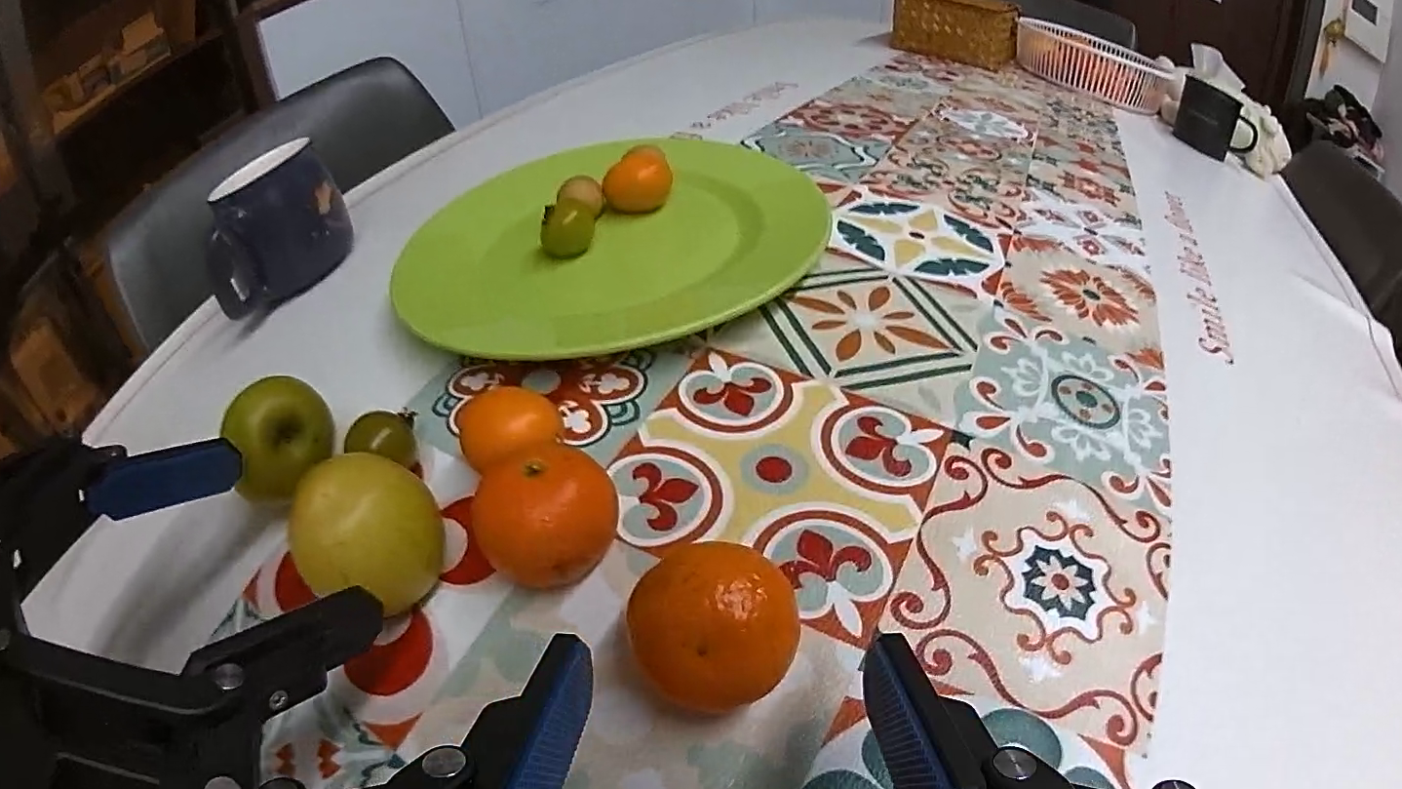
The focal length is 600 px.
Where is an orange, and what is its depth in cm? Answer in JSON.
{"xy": [713, 624], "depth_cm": 12.6}
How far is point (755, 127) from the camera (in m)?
0.405
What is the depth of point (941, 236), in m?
0.292
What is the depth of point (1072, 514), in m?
0.180
